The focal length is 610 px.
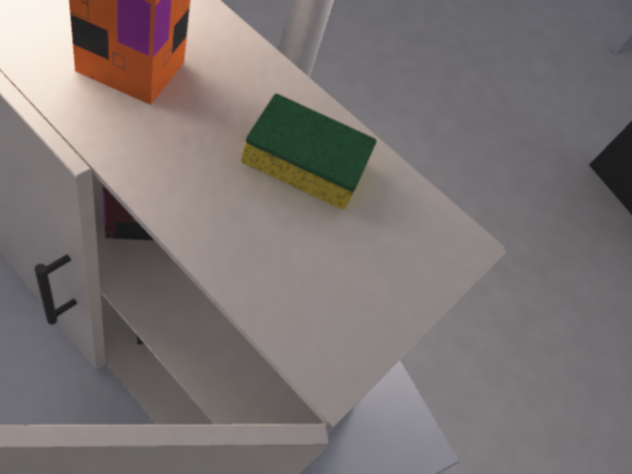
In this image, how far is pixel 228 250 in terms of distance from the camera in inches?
17.83

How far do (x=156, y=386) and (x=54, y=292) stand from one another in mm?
181

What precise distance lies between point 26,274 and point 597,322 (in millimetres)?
1616

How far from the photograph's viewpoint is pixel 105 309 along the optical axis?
825 mm

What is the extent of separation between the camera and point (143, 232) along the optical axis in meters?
0.656

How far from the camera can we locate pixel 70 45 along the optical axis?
525 mm

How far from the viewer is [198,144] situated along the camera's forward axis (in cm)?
50.1

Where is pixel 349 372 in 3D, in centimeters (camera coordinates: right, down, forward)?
(2.3, 9.4, 42.5)

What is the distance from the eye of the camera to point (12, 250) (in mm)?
765

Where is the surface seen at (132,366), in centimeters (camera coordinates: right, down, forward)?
(-24.2, 17.2, 79.3)

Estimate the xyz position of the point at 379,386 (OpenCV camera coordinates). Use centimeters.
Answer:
(9.1, 21.4, 87.9)

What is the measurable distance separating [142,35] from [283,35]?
0.318 metres

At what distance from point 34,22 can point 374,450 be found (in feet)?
2.141

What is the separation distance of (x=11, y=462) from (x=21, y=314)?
1.569ft

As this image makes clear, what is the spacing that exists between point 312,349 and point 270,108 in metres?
0.202

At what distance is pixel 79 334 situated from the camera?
0.739 metres

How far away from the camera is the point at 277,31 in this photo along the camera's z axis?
2200mm

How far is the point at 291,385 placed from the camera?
1.354 feet
